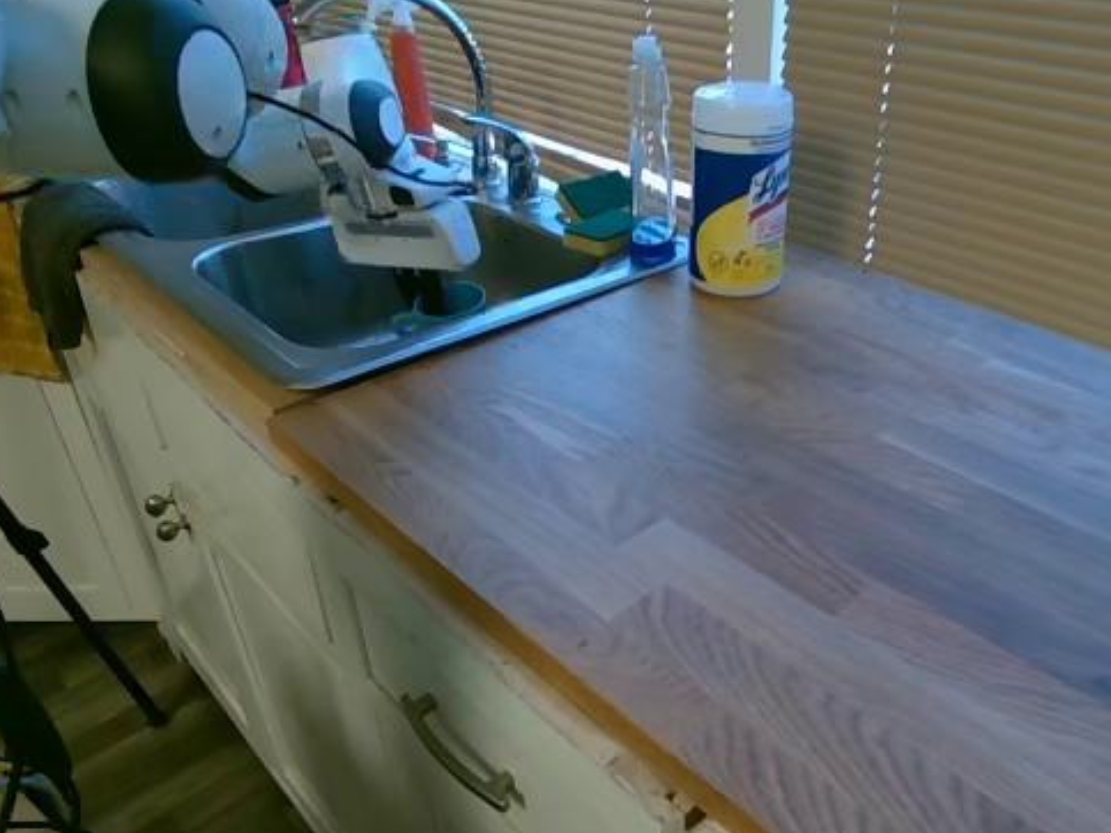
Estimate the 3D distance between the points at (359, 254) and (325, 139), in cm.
23.9
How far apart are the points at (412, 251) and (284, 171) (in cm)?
18.1
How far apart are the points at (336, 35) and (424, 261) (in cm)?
24.3
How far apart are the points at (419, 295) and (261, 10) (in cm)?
45.9
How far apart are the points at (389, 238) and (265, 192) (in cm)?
16.1
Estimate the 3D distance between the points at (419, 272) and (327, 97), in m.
0.243
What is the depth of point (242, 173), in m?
0.861
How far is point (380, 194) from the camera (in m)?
0.967
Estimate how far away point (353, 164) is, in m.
0.869
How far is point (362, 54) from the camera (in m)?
0.903
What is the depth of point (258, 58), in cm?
64.1
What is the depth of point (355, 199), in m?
0.983
